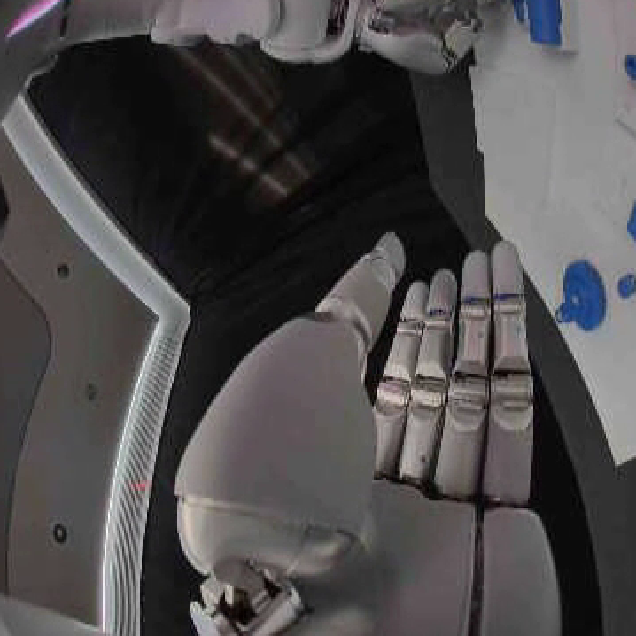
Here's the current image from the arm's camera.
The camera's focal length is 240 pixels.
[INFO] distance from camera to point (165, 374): 143 centimetres.
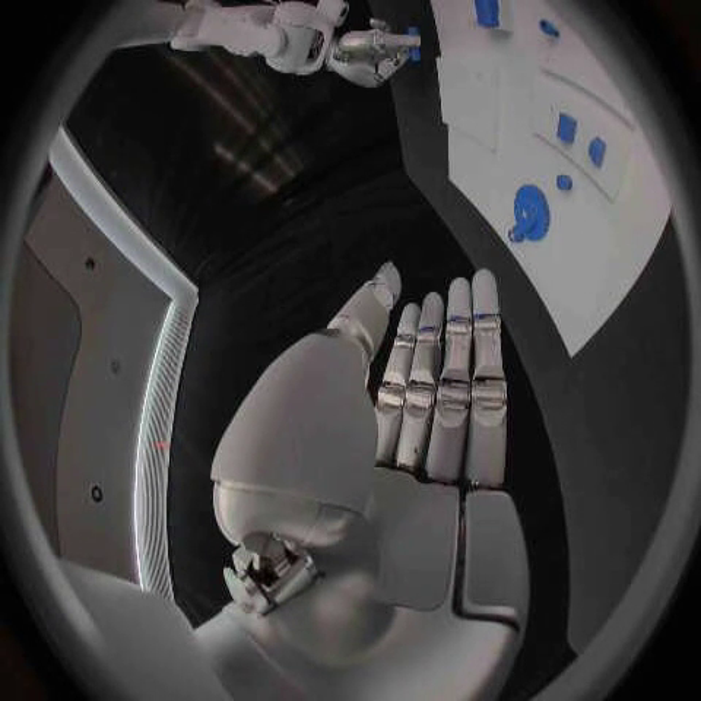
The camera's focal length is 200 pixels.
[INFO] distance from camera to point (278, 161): 88 centimetres.
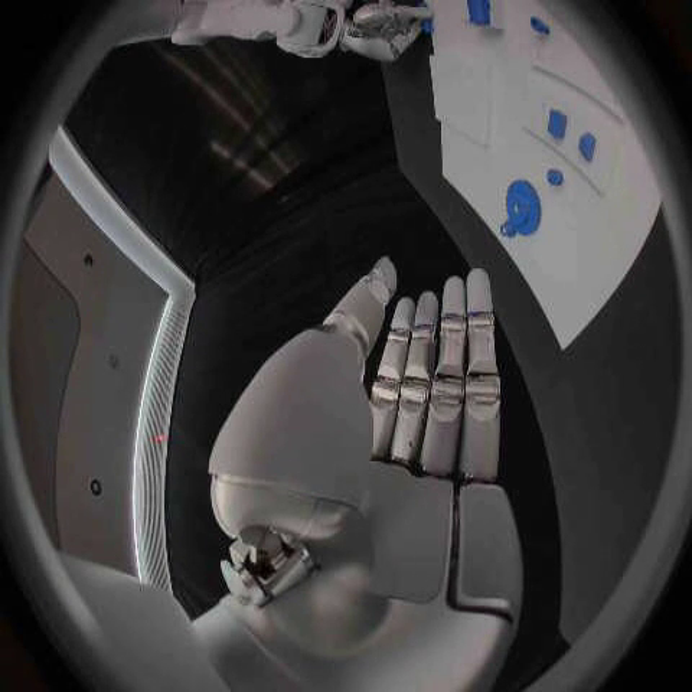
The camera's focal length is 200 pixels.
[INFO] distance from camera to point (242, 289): 114 centimetres.
